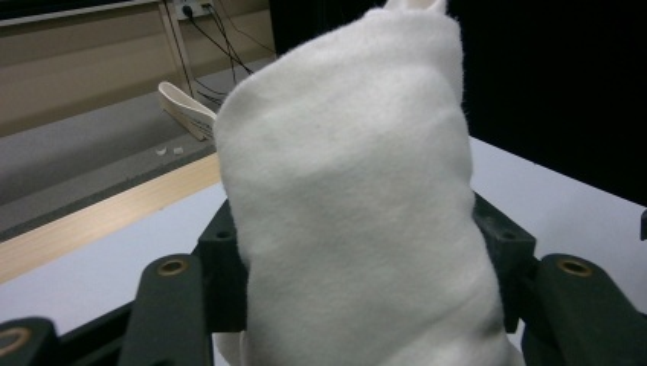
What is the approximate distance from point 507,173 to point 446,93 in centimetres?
41.2

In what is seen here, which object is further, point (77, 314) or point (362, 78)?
point (77, 314)

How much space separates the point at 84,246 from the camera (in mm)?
351

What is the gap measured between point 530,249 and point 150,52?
1.71m

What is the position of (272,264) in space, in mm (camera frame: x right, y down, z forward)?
(-9, 15, 62)

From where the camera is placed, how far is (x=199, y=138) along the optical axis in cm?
184.6

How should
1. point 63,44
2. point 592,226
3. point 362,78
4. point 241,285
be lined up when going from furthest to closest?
point 63,44
point 592,226
point 241,285
point 362,78

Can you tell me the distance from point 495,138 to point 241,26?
4.050 ft

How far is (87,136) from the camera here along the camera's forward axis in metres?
1.96

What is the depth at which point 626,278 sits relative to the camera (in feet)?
0.95

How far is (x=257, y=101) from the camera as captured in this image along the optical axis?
0.205ft

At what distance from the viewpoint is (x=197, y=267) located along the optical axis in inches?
2.75

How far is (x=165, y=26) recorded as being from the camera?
144.0 centimetres

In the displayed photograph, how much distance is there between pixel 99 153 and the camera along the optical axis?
5.956 feet

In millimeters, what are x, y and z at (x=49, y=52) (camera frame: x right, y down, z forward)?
(-1036, -497, 1245)

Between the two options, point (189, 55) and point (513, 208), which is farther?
point (189, 55)

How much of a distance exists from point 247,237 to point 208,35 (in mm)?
1721

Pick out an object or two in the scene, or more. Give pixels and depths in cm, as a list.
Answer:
- roll [351,206]: 5.7 cm
